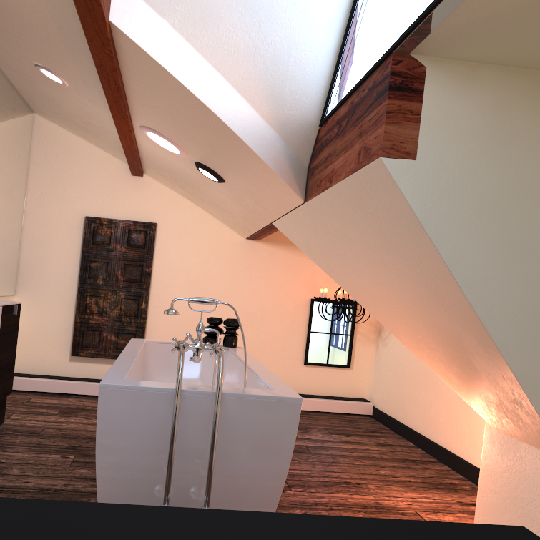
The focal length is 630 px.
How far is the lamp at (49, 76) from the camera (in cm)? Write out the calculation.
Endpoints: (35, 64), (66, 85)
True size ~ 23.8 cm
Size in pixels = sqrt((66 - 35)**2 + (85 - 64)**2) = 37 px
Depth = focal length * true size / size in pixels = 630 * 23.8 / 37 = 405.2 cm
